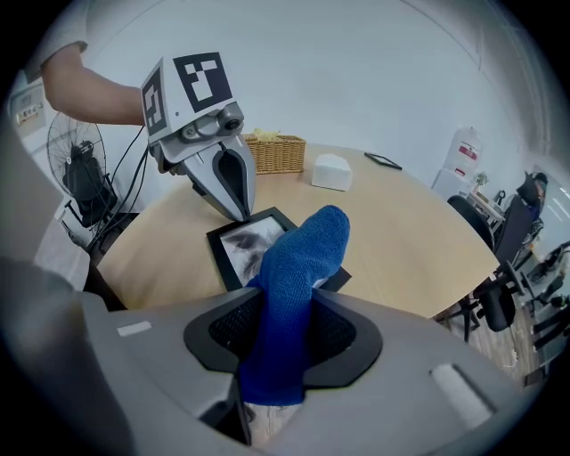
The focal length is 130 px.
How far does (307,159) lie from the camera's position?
48.6 centimetres

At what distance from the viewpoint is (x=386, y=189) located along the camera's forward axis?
334 mm

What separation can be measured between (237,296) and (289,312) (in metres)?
0.034

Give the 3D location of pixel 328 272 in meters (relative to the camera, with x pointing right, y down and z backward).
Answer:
(0.031, 0.037, -0.094)

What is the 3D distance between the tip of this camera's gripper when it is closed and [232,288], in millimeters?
47

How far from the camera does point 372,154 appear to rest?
728 mm

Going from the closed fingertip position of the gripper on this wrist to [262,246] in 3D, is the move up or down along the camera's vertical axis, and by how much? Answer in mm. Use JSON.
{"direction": "up", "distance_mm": 26}

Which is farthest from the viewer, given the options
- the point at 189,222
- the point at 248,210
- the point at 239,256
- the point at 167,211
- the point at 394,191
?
the point at 394,191

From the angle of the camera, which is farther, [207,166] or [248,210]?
[248,210]

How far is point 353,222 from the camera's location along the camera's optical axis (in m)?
0.213

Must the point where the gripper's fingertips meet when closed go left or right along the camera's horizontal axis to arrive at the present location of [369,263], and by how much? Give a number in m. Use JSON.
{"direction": "right", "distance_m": 0.113}

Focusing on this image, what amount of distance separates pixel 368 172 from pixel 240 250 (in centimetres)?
51.1

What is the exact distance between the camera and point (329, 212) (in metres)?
0.103

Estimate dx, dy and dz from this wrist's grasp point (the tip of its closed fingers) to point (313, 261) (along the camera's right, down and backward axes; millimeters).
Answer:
(25, -28, 18)

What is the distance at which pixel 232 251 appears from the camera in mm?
150

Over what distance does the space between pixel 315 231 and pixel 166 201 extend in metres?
0.330

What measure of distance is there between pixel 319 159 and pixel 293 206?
0.152 metres

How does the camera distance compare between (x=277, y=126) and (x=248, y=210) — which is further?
(x=277, y=126)

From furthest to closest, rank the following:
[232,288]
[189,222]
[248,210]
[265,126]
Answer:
[265,126], [189,222], [248,210], [232,288]

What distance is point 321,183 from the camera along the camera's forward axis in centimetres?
29.9

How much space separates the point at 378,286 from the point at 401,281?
0.037 meters

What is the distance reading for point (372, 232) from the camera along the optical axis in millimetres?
194

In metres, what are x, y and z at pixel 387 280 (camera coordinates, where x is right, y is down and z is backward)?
(0.124, 0.068, -0.133)

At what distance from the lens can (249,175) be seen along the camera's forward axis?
0.539 ft

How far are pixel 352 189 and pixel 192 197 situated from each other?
375 millimetres

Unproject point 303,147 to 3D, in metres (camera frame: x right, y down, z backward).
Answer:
(0.046, -0.207, -0.331)

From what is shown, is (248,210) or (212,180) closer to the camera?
(212,180)
